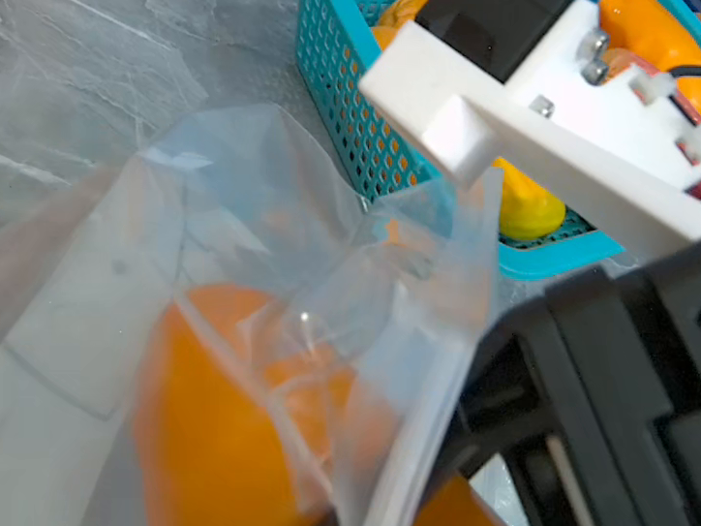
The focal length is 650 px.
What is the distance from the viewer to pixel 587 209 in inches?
4.76

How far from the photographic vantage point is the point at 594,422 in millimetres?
86

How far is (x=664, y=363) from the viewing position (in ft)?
0.30

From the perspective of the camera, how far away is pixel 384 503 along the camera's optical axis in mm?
87

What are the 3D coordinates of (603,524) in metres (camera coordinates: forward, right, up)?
(0.084, 0.031, -0.029)

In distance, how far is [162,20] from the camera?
41.8 cm

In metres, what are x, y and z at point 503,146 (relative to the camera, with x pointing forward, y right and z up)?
(0.136, 0.033, 0.024)

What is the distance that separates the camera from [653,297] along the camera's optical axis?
9.2 centimetres

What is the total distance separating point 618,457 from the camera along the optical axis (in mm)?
84

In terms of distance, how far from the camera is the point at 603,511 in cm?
8.4

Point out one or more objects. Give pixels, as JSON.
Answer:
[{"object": "bag", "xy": [23, 325]}]
